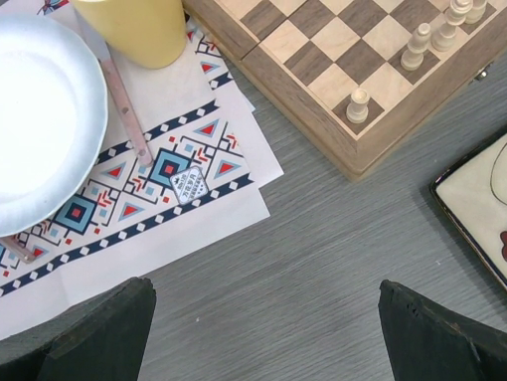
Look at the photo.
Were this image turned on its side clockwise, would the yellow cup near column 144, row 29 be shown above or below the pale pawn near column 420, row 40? above
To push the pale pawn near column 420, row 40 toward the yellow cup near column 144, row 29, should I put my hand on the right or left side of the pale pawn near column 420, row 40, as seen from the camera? right
